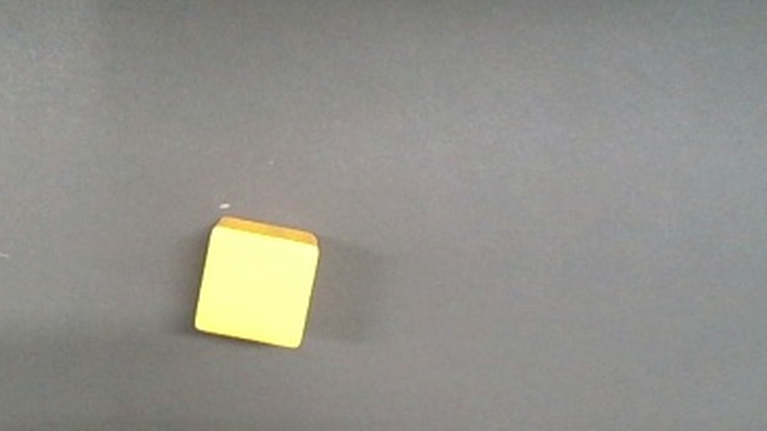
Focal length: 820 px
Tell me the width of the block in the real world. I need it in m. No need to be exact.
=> roughly 0.05 m
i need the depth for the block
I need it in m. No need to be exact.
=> roughly 0.37 m
